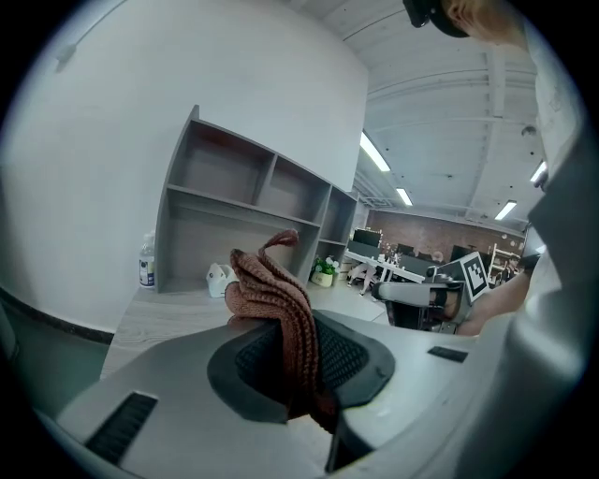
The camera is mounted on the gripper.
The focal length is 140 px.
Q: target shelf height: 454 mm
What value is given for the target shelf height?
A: The target shelf height is given as 454 mm.
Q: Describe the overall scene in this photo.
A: A gripper with dark textured pads holds a folded brown cloth in front of a desk with an empty grey shelf unit. A white bottle, a small white container and a potted plant sit on the desk. Behind it is an office with desks, monitors and ceiling lights.
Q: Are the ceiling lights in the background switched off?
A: No, they are lit.
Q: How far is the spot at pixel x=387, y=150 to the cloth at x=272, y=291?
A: 339.5 cm
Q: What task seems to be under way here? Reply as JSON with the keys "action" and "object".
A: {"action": "holding or moving", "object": "brown cloth"}
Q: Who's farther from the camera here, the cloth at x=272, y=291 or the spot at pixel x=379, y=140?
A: the spot at pixel x=379, y=140
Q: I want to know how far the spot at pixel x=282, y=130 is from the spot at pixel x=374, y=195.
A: 480.3 cm
